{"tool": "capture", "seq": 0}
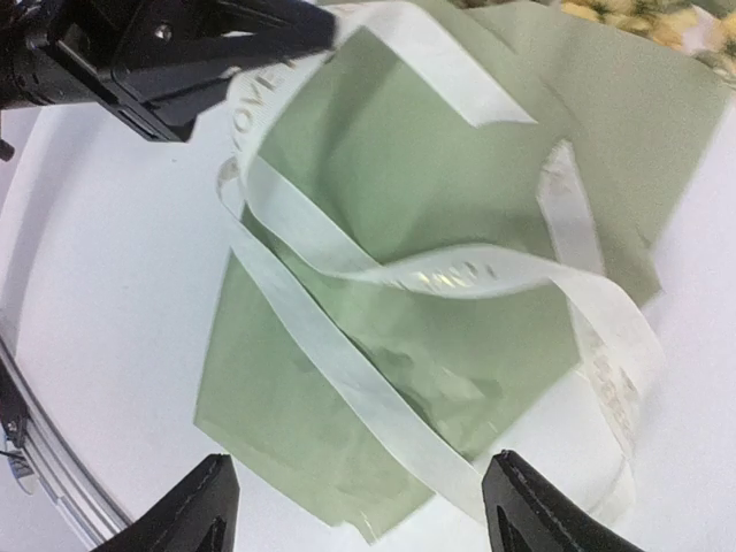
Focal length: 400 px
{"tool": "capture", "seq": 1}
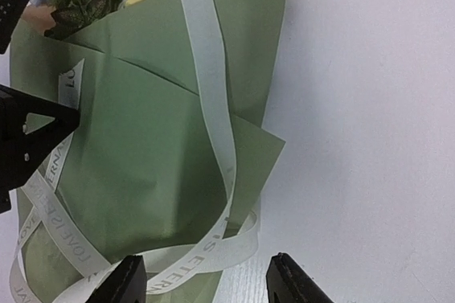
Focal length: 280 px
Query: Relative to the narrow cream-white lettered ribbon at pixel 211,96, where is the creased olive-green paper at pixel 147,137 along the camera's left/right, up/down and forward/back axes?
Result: 4.1 cm to the left; 2.6 cm down; 0.1 cm forward.
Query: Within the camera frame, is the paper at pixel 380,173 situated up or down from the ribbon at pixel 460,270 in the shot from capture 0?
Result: Up.
